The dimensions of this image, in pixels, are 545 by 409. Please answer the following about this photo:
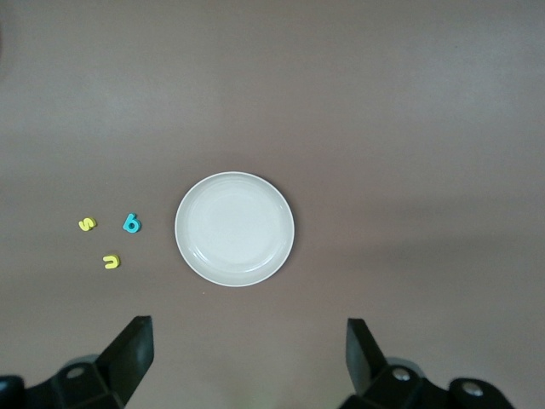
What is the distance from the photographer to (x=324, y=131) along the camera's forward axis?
53.7cm

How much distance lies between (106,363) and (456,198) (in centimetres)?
57.7

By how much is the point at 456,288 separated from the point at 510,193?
18.7 centimetres

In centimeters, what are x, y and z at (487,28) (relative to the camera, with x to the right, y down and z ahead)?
(32.7, -27.3, 50.2)

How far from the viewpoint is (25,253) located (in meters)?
0.588

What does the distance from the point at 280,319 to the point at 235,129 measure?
0.348m

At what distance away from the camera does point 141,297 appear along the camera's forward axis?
60.2 cm

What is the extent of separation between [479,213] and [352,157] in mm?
240

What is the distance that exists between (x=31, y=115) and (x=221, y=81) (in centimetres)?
32.1

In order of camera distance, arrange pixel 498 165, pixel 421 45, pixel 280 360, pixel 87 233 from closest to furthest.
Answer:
1. pixel 421 45
2. pixel 498 165
3. pixel 87 233
4. pixel 280 360

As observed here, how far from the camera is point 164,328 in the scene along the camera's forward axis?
61.3 centimetres

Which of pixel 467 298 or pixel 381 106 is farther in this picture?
pixel 467 298

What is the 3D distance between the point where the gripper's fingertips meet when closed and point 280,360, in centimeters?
51.3

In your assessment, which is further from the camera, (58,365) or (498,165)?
(58,365)

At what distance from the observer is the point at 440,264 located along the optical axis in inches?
22.71

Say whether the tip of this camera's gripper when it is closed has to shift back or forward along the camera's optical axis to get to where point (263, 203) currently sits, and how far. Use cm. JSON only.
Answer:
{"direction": "forward", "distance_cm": 39.4}

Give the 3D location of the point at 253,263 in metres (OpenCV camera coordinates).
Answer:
(-0.037, 0.102, 0.579)

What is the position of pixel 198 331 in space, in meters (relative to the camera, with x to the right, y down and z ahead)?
(-0.142, 0.234, 0.613)

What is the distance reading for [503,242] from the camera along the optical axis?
0.567m

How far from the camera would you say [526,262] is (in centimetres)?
57.3

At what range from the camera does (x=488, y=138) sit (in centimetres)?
53.4

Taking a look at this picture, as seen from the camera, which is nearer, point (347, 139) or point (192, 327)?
point (347, 139)

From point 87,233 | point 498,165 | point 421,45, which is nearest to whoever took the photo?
point 421,45

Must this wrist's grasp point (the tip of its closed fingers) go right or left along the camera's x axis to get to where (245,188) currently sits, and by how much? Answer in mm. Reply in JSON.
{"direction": "left", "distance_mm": 38}

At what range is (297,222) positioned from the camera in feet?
1.863

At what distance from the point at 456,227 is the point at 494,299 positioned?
156mm

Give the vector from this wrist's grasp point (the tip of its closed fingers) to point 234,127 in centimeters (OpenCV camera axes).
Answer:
(-5.5, -18.8, 37.4)
